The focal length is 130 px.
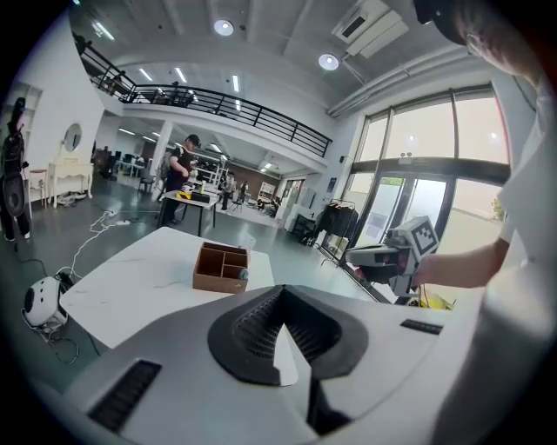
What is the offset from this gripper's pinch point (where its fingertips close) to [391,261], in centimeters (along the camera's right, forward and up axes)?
(20.6, 9.2, -2.4)

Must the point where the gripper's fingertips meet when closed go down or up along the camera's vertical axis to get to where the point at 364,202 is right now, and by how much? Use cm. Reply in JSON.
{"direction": "up", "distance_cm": 50.2}

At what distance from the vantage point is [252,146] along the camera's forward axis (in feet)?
13.411

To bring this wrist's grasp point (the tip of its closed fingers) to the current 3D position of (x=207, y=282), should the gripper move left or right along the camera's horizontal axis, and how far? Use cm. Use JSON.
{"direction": "left", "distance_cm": 25.8}

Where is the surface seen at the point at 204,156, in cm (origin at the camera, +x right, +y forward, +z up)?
(-227.3, 347.5, 196.6)

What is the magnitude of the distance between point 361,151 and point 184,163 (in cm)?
443.0

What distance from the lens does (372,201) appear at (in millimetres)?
2627

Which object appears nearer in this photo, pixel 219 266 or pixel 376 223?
pixel 219 266

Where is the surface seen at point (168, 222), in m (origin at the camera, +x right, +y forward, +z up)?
(-2.080, 2.039, -0.036)

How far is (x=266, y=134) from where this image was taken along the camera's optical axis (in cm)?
350.0

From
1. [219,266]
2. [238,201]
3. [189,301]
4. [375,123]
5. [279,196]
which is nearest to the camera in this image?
[189,301]

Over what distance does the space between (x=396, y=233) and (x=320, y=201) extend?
13.155 ft

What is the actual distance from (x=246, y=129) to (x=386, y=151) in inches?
149.32

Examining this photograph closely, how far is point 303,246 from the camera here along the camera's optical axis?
3689mm

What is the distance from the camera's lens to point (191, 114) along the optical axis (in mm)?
2773

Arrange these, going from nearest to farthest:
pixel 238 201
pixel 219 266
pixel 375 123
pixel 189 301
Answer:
pixel 189 301
pixel 219 266
pixel 375 123
pixel 238 201

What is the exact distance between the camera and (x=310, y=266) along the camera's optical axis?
8.514 feet

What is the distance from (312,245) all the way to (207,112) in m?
5.261

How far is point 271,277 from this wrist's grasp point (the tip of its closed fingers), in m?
0.573

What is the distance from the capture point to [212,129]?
3148 millimetres

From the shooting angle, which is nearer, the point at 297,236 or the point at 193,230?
the point at 193,230

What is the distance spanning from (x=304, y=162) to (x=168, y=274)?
4432mm

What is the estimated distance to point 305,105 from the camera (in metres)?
3.656

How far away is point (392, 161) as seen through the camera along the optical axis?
2217 millimetres

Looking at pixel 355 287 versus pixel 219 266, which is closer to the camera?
pixel 219 266

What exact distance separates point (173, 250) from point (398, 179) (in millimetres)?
3515

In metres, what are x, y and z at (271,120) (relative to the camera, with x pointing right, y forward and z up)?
(-0.240, 3.610, 3.236)
